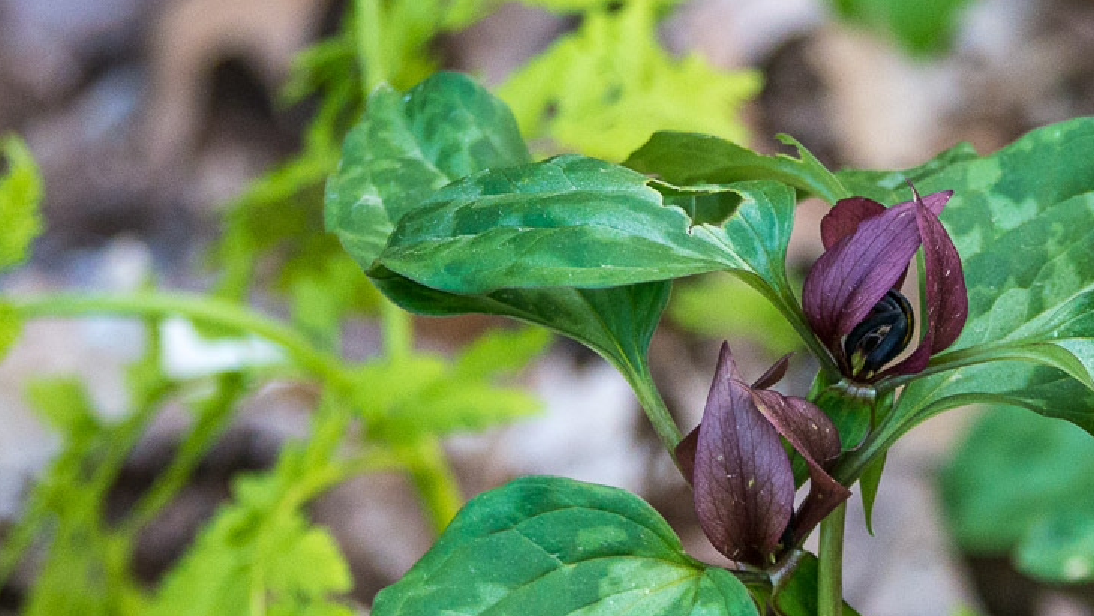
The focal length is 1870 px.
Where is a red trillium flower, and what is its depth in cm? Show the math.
Location: (759, 463)
Edge pixels: (726, 345), (763, 561)
Size in the image = sqrt((763 - 726)**2 + (561 - 345)**2) = 219 px
Physical size ~ 3.6 cm
Depth = focal length * physical size / size in the image = 1870 * 3.6 / 219 = 30.7 cm
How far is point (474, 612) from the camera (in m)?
0.302
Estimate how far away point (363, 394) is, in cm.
46.5
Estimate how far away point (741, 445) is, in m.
0.307
